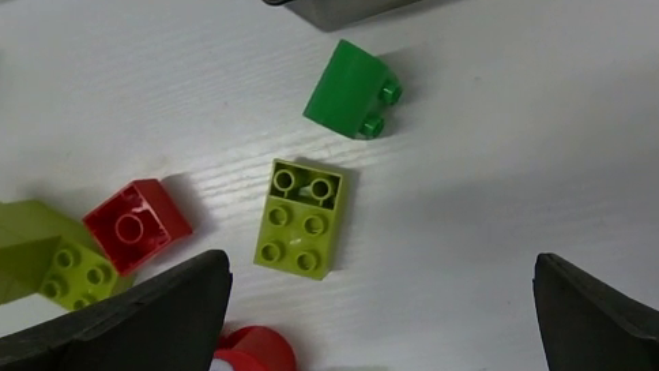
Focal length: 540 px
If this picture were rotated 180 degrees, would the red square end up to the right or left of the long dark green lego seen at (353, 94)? Right.
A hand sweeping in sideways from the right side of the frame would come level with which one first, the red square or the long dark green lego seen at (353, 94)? The long dark green lego.
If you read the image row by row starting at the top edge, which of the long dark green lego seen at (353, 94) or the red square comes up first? The long dark green lego.
